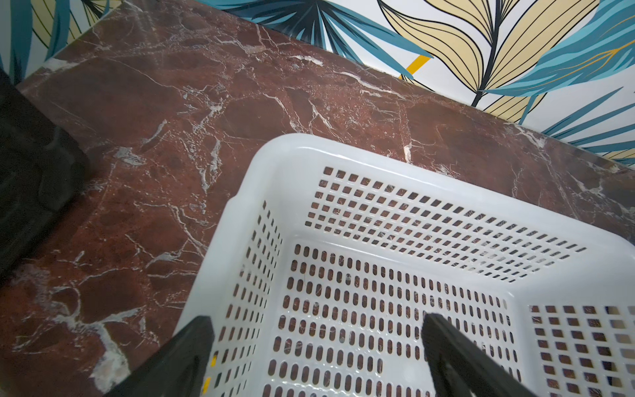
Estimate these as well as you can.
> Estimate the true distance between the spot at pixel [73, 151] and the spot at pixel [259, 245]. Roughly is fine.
My estimate is 0.18 m.
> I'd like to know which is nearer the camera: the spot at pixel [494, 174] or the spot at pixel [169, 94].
It looks like the spot at pixel [169, 94] is nearer.
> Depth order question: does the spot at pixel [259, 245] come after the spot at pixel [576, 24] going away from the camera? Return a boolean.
False
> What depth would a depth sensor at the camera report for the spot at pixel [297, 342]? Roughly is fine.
It's roughly 0.20 m from the lens.
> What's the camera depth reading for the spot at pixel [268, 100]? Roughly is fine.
0.31 m or so.
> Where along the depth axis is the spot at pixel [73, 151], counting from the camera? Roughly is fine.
About 0.18 m from the camera.
